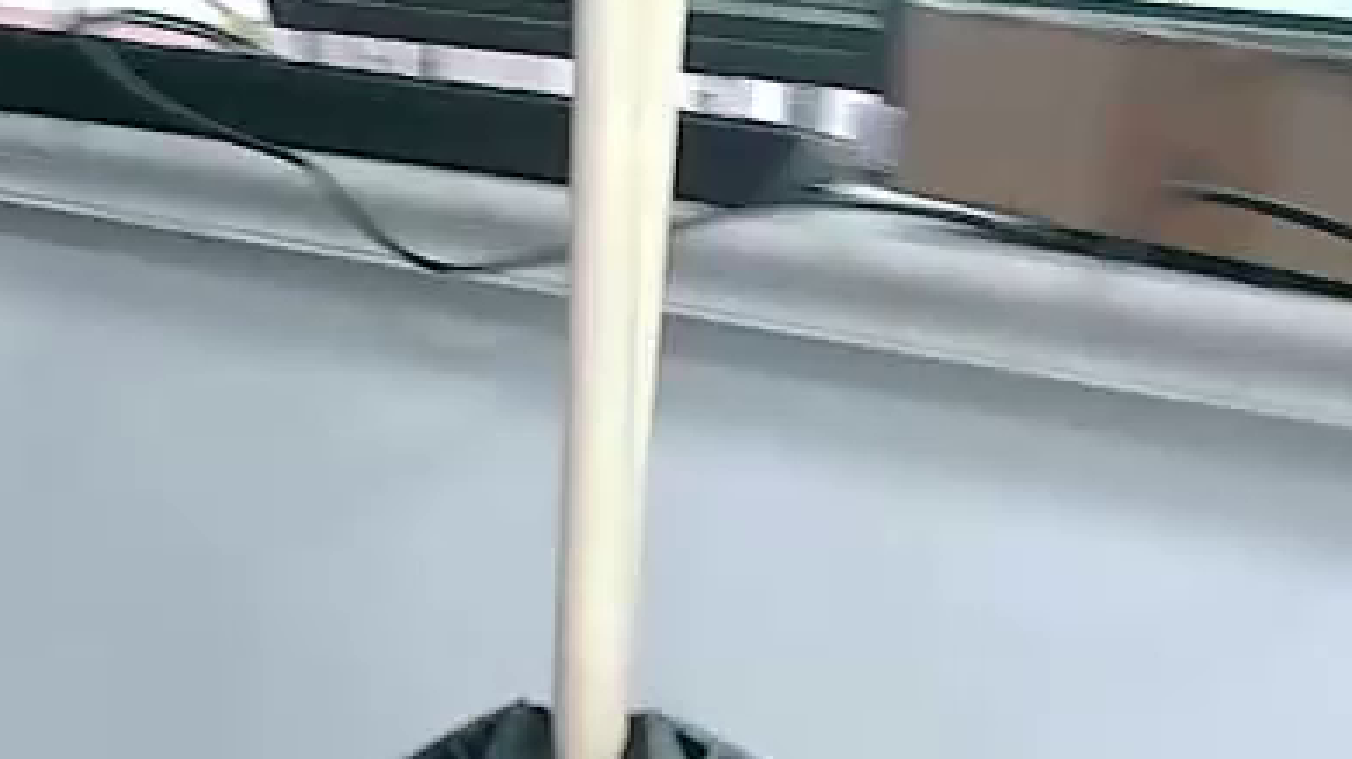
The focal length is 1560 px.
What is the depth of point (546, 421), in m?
0.462
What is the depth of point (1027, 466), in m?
0.411
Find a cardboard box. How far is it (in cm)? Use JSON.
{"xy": [1066, 123], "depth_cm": 38.0}
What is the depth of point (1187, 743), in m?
0.408
